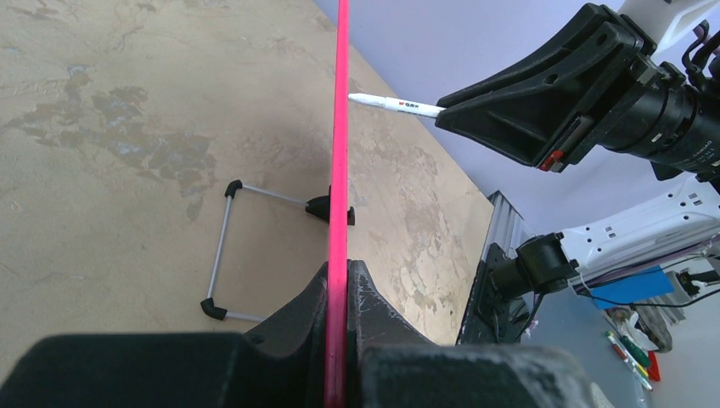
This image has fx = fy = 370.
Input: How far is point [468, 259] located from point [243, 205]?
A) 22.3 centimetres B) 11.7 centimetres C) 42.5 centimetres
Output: C)
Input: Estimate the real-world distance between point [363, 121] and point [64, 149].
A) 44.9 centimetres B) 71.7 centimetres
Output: A)
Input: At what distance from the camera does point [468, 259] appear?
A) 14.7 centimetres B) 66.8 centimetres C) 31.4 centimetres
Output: B)
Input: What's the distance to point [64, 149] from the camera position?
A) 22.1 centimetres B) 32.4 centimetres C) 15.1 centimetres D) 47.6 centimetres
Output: B)
